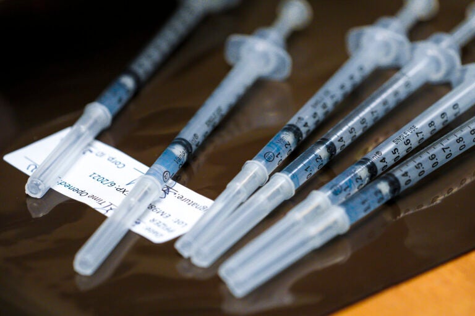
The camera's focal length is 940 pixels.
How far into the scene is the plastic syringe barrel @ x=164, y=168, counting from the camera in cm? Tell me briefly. Looks like 30.6 cm.
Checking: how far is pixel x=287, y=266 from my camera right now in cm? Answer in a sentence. It's about 28.3 cm away.
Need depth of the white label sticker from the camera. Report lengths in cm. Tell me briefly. About 31.2 cm.
